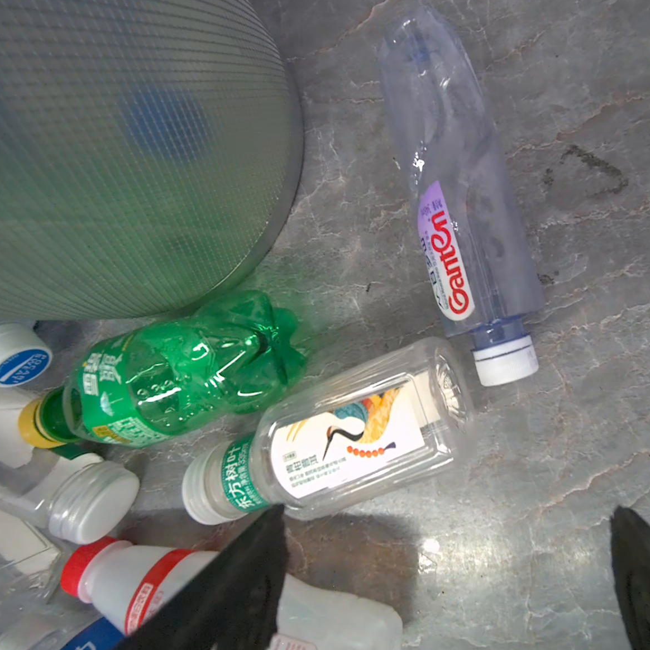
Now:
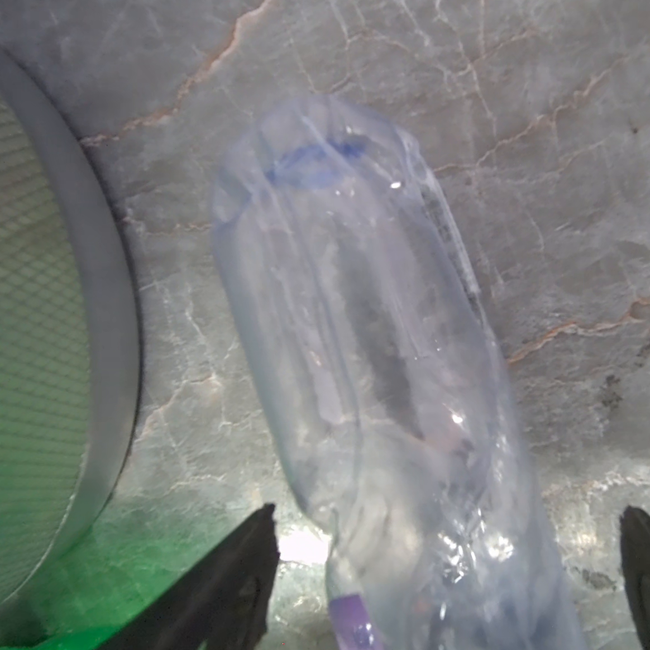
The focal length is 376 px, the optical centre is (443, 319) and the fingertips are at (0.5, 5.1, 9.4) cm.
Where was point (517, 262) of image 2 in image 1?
[502, 115]
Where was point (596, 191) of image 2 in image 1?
[540, 82]
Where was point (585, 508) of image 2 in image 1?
[536, 239]
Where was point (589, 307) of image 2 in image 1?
[537, 135]
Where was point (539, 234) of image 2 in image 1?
[513, 102]
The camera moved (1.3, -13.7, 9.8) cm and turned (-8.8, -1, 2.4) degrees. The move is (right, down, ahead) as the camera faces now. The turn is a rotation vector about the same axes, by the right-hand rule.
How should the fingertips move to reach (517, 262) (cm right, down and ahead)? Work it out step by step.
Match in image 1: (502, 115)
Lens distortion: small, but non-square pixels can throw off triangulation
Depth by eye ≈ 11.2 cm
Right of the camera = (x - centre x) · depth / focal length = (517 - 443) · 11.2 / 376 = 2.2 cm
Down from the camera = (y - centre y) · depth / focal length = (262 - 319) · 11.2 / 376 = -1.7 cm
Offset = (right, down, depth) - fingertips = (2.2, -1.7, 11.2) - (0.5, 5.1, 9.4) = (1.7, -6.8, 1.8) cm
Is that point where the fingertips would close? no
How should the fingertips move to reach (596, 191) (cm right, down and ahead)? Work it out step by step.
Match in image 1: (540, 82)
Lens distortion: small, but non-square pixels can throw off triangulation
Depth by eye ≈ 10.7 cm
Right of the camera ≈ 4.3 cm
Down from the camera ≈ -3.4 cm
Offset = (right, down, depth) - fingertips = (4.3, -3.4, 10.7) - (0.5, 5.1, 9.4) = (3.8, -8.5, 1.3) cm
Is that point where the fingertips would close? no
